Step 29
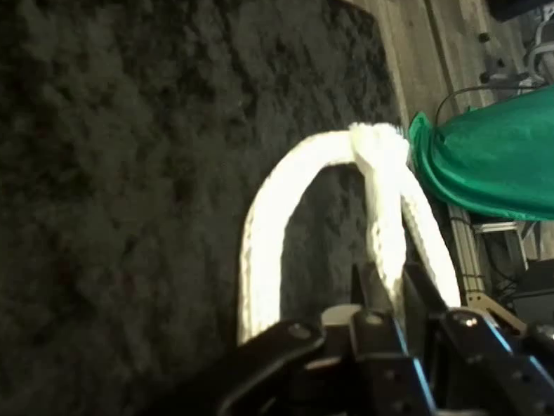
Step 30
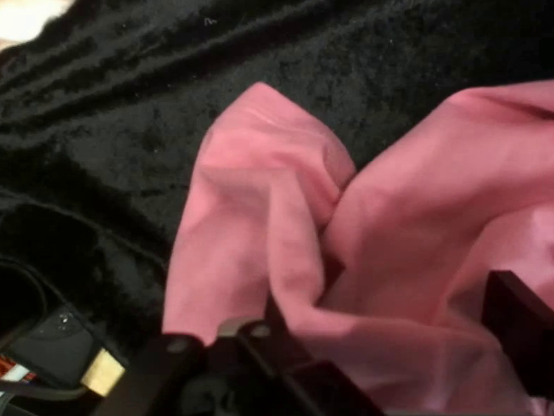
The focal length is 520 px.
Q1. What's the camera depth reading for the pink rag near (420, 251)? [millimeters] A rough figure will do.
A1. 176 mm

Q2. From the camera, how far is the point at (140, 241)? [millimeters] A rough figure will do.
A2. 229 mm

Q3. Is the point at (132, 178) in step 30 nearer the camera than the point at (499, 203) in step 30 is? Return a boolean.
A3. False

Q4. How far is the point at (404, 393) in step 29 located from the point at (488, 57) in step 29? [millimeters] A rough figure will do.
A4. 3342 mm

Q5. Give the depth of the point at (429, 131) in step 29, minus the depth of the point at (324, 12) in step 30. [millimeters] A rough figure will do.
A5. 1888 mm

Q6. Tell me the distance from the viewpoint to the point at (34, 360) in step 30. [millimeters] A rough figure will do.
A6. 237 mm

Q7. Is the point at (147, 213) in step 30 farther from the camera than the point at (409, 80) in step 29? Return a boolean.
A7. False

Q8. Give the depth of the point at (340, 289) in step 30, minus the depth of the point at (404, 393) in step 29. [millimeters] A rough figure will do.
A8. 78 mm

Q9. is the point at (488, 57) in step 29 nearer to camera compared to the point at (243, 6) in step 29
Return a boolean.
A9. False

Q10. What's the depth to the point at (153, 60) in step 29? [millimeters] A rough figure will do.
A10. 153 mm

